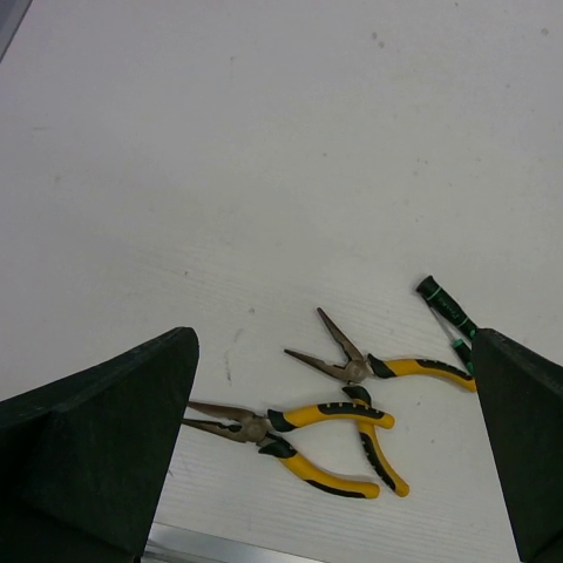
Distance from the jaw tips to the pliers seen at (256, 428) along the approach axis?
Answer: 5.3 centimeters
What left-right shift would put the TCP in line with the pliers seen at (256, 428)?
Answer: Left 6.5 centimeters
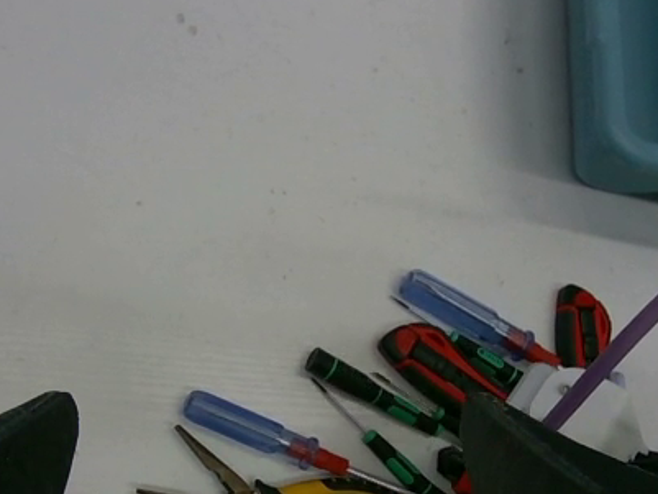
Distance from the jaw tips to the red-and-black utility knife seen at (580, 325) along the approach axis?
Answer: 20.6 centimeters
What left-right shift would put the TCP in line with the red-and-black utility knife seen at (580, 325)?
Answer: Right 20.8 centimeters
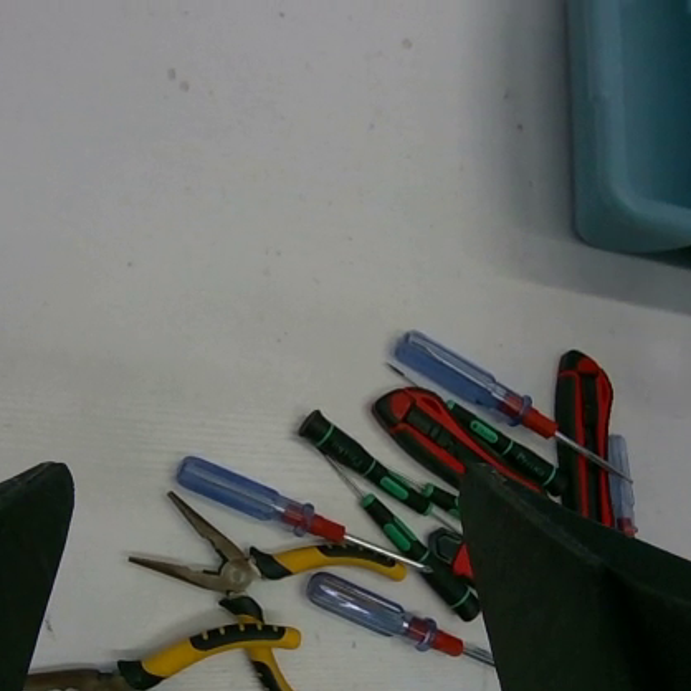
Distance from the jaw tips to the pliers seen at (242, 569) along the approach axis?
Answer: 7.4 centimeters
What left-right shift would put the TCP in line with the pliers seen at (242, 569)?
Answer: Left 2.0 centimeters
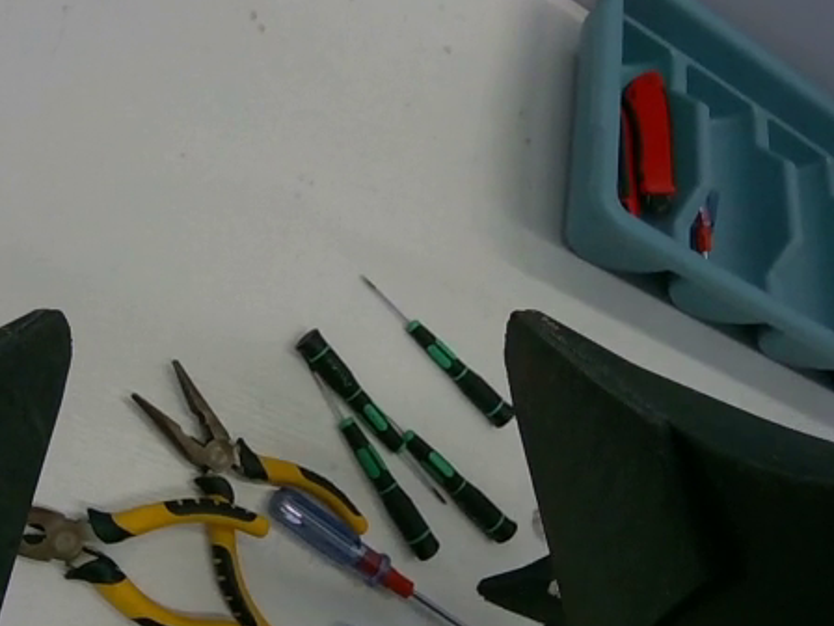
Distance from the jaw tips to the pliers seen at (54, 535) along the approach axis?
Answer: 3.4 centimeters
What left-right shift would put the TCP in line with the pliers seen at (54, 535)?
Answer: Left 12.2 centimeters
